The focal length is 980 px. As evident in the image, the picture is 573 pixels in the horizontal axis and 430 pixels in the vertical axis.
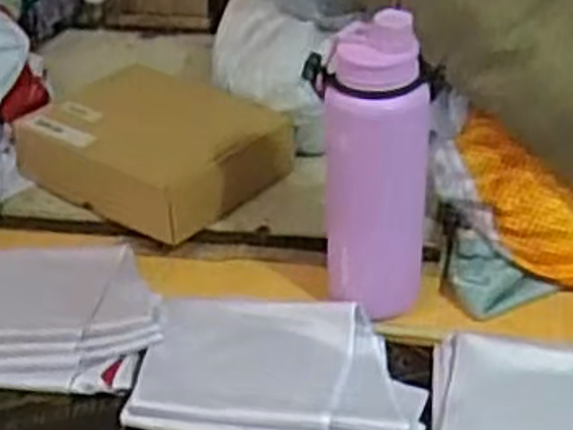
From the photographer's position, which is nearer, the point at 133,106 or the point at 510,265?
the point at 510,265

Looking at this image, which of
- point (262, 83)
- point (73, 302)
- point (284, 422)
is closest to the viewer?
point (284, 422)

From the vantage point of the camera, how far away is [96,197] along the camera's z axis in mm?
1083

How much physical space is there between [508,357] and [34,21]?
95.6 centimetres

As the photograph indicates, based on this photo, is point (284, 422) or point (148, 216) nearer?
point (284, 422)

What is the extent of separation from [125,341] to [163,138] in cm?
25.6

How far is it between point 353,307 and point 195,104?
1.149 ft

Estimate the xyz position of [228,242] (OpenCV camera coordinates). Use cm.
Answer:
(-6.3, 3.0, 105.0)

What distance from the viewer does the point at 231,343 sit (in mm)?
930

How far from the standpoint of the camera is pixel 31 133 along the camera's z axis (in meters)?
1.124

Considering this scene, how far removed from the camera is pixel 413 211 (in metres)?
0.907

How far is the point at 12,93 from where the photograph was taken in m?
1.190

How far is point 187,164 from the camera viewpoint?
1.025m

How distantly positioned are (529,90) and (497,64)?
0.039 meters

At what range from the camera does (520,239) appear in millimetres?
969

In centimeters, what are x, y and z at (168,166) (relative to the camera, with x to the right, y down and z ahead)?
(-12.4, -5.0, 102.1)

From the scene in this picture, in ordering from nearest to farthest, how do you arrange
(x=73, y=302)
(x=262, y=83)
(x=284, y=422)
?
1. (x=284, y=422)
2. (x=73, y=302)
3. (x=262, y=83)

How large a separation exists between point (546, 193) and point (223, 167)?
0.340m

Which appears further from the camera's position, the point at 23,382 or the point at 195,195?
the point at 195,195

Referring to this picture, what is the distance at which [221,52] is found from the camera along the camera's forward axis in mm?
1220

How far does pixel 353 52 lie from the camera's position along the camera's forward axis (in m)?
0.839

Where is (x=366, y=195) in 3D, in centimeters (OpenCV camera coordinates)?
(7.1, -1.7, 89.6)

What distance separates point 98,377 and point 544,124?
47.6cm
